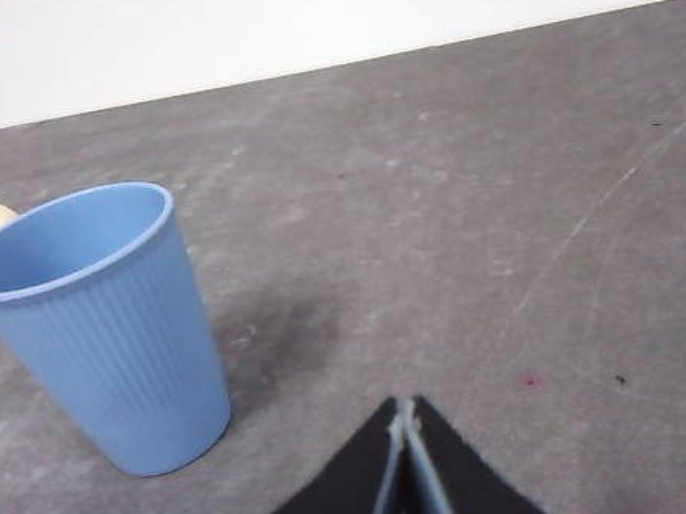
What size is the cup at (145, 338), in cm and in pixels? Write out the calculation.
True size ≈ 12.2 cm
Edge pixels: (35, 207), (223, 431)
Size in the image = √((223 − 35)² + (431 − 207)²) = 292 px
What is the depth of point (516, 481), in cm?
25.8
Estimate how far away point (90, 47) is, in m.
0.778
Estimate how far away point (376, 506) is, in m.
0.080
